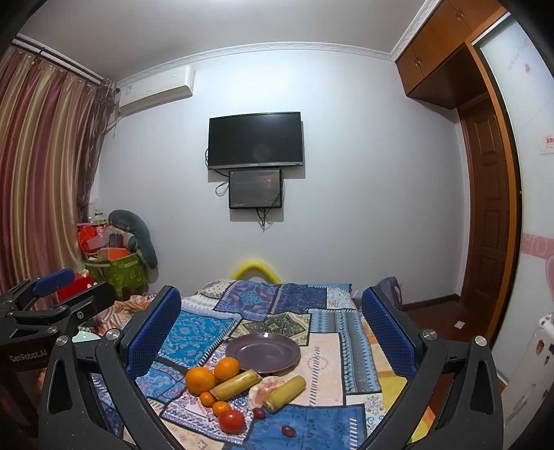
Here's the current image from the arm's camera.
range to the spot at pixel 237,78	150 centimeters
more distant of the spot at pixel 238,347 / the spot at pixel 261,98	the spot at pixel 261,98
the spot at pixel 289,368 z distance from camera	43 centimeters
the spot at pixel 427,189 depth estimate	148 centimeters
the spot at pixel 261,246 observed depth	162 centimeters
